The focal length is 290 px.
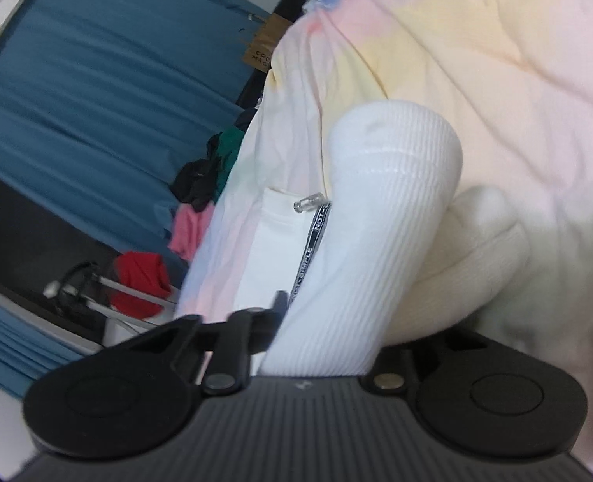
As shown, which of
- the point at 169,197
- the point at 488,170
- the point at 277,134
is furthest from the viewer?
the point at 169,197

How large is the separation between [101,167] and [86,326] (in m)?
1.13

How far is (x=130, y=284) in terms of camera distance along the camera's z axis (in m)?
1.25

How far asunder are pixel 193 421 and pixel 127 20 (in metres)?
2.10

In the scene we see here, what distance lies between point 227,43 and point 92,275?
5.083 feet

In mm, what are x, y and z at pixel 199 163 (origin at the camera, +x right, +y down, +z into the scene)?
(-459, -363, 1289)

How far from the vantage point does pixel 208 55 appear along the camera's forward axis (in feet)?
4.82

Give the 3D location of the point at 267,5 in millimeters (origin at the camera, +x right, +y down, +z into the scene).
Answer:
(-203, -1510, 1407)

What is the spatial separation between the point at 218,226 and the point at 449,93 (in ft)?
1.37

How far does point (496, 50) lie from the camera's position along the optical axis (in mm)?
142

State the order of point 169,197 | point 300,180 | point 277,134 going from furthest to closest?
point 169,197 → point 277,134 → point 300,180

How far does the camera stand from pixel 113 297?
1213 mm

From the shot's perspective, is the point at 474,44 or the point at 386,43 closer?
the point at 474,44

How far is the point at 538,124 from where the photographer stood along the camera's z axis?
11.6 centimetres

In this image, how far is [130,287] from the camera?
124.8 centimetres

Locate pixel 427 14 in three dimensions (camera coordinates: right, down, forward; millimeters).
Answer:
(133, -232, 208)

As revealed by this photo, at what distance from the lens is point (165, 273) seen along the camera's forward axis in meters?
1.32

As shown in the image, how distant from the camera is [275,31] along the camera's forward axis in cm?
116.4

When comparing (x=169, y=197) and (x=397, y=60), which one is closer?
(x=397, y=60)

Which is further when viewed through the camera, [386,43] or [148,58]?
[148,58]

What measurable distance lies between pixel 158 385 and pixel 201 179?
1.30 meters

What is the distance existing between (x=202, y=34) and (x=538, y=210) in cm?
196.4

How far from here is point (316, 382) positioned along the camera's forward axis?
0.192 feet
